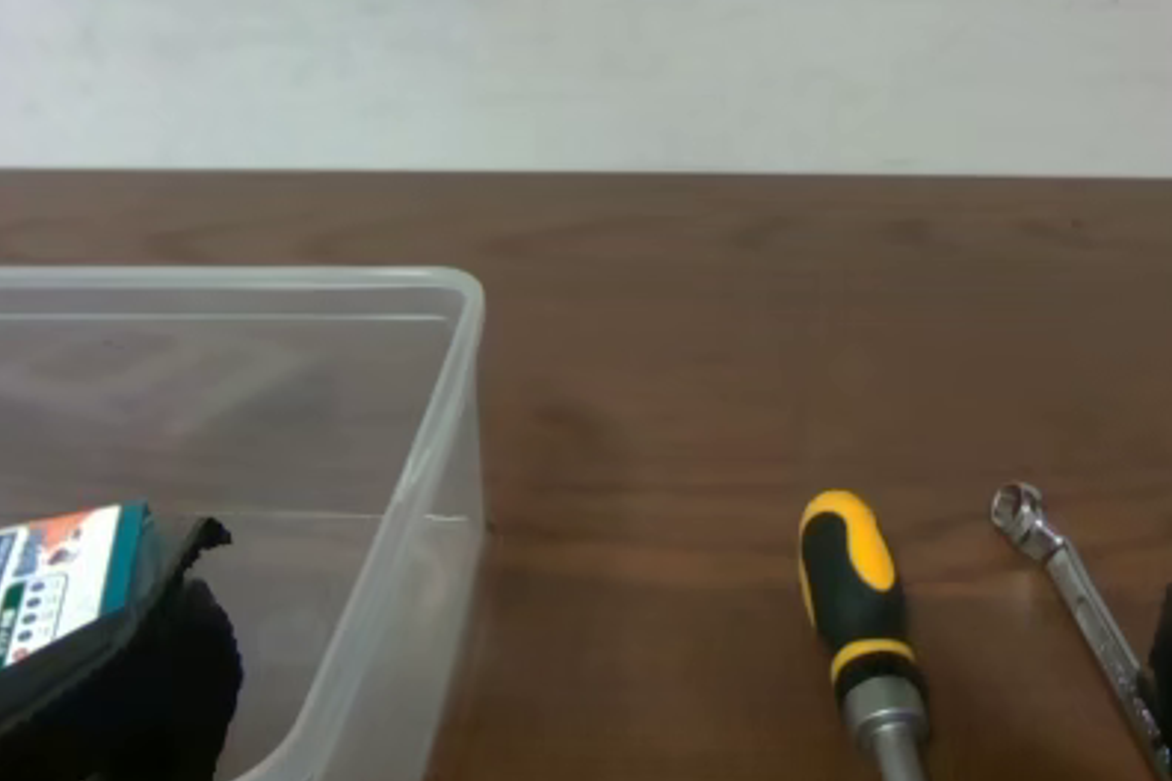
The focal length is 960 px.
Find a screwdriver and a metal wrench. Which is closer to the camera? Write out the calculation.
Screwdriver: at (847, 566), depth ≈ 28.8 cm
Metal wrench: at (1019, 516), depth ≈ 33.9 cm
Compare the depths: 28.8 < 33.9
Closer to the camera: screwdriver
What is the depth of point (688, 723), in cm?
27.7
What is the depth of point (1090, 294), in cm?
48.1
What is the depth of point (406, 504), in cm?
21.1
